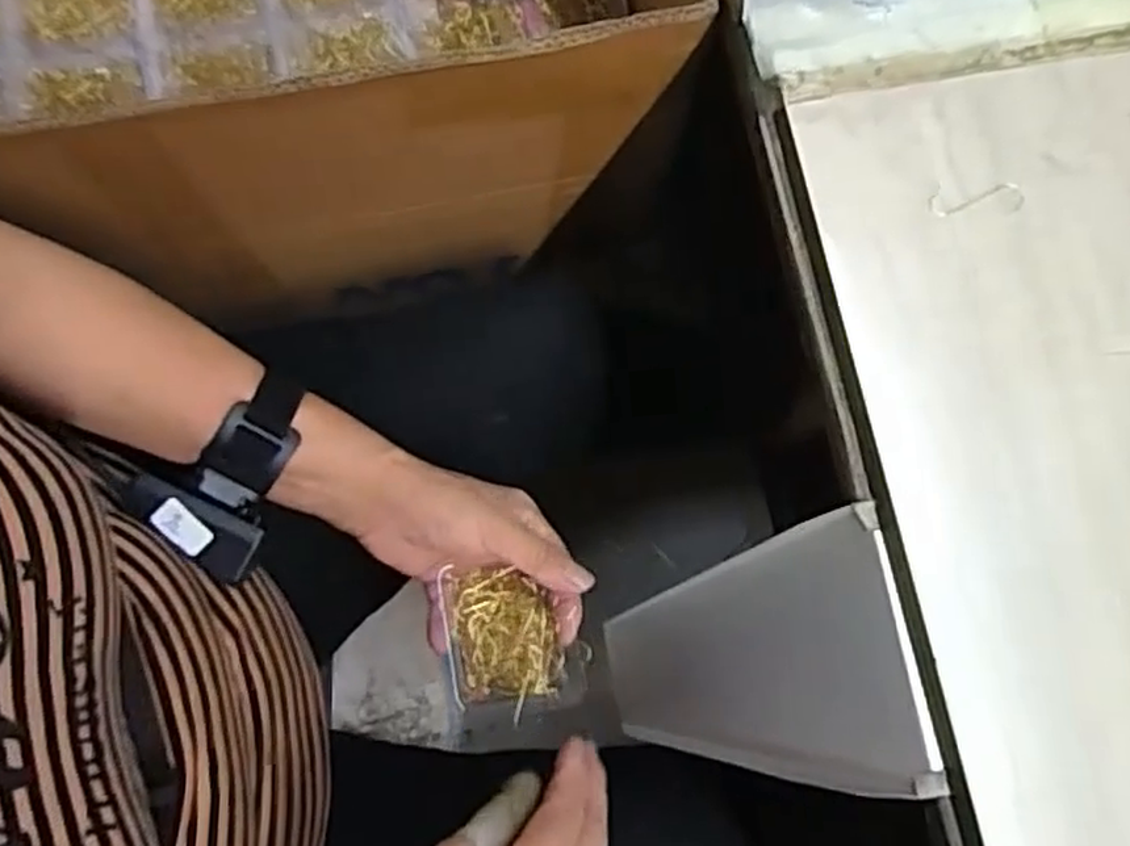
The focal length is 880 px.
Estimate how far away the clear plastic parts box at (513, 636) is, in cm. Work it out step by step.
Edge pixels: (513, 567), (514, 726)
Real span ≈ 8.6 cm
Span in pixels = √((514 − 513)² + (726 − 567)²) = 159 px
Distance from the camera = focal length × real span / span in pixels = 880 × 8.6 / 159 = 47.6 cm
